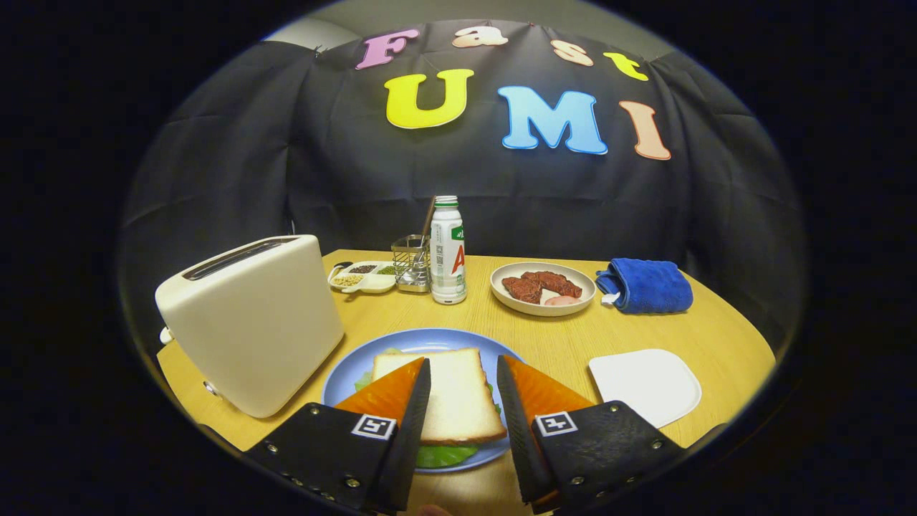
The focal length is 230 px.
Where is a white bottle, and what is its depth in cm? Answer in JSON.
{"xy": [447, 230], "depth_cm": 36.6}
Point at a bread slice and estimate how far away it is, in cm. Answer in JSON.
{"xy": [463, 423], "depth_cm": 11.2}
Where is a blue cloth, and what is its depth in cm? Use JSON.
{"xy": [650, 284], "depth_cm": 35.3}
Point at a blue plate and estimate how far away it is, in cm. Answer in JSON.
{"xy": [428, 339], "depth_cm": 29.6}
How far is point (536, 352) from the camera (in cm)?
28.7
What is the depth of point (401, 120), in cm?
59.2
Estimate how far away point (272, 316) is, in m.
0.161
